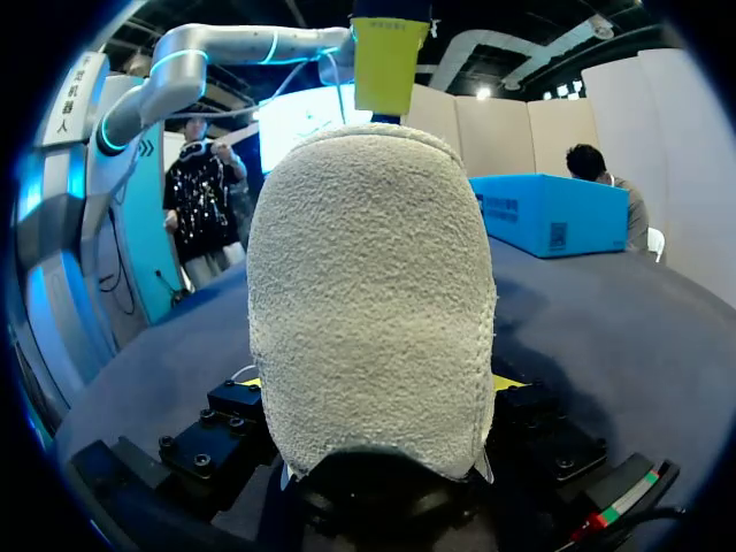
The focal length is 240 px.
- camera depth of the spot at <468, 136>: 1.88 meters
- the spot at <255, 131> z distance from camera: 1.82 meters
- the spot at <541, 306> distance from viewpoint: 0.21 meters
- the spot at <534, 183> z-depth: 0.32 meters
